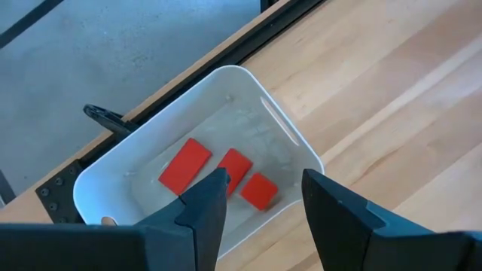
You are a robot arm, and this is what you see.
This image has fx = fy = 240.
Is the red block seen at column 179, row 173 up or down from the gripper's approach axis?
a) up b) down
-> b
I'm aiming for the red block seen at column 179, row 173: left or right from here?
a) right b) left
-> b
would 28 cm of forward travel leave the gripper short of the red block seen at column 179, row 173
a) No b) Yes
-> a
